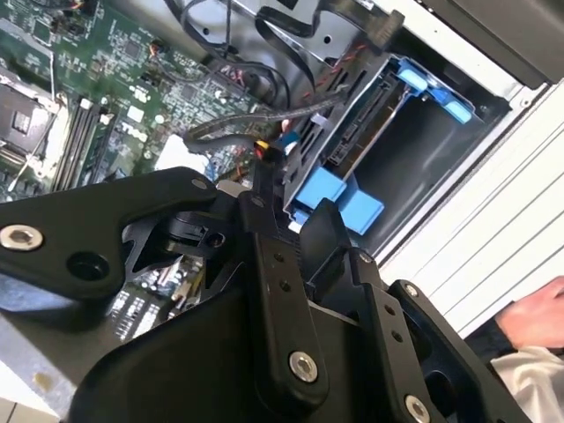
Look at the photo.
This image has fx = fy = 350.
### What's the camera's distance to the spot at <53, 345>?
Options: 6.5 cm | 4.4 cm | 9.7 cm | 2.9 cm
6.5 cm

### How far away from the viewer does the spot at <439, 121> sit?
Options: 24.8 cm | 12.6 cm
24.8 cm

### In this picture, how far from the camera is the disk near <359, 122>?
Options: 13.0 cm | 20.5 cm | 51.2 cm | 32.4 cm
20.5 cm

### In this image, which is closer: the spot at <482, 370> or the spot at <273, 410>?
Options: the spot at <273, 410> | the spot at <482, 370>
the spot at <273, 410>

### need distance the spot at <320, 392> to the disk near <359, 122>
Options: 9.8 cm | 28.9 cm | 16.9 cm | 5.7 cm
16.9 cm

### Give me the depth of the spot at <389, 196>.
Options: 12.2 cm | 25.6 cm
25.6 cm

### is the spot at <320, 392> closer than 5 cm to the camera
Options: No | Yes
No

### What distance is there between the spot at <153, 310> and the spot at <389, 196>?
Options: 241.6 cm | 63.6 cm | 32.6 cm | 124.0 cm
32.6 cm

